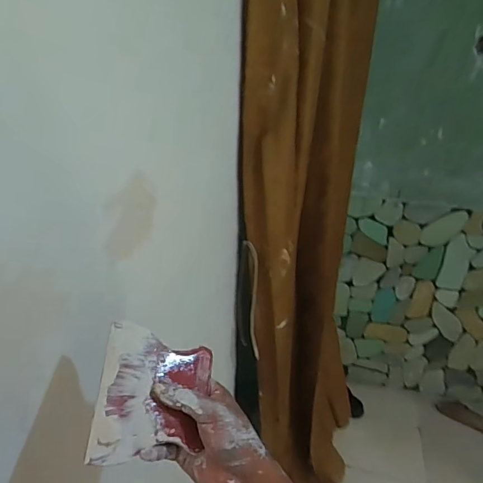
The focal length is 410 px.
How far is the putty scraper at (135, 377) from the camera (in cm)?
38.3
